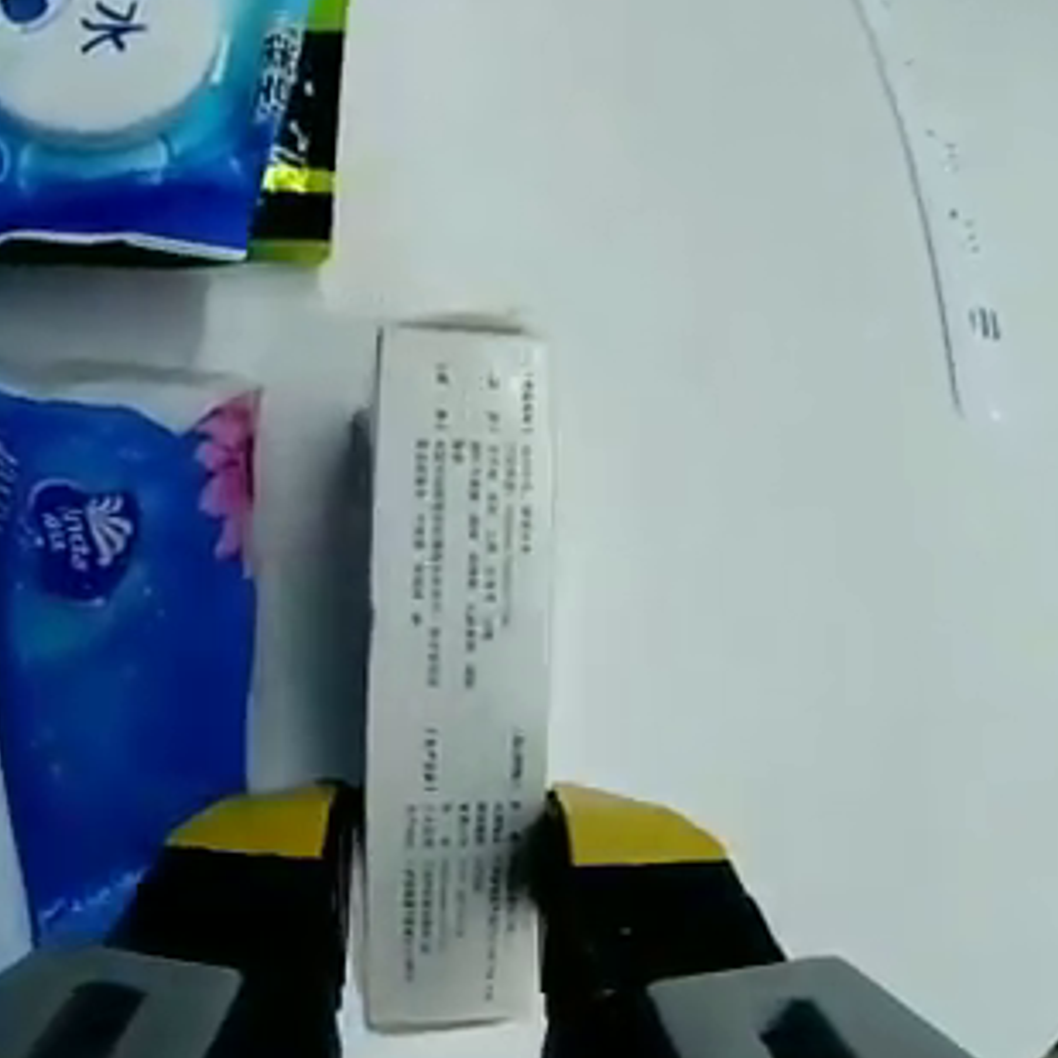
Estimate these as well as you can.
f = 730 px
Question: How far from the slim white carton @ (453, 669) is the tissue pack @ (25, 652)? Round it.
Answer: Just about 0.06 m.

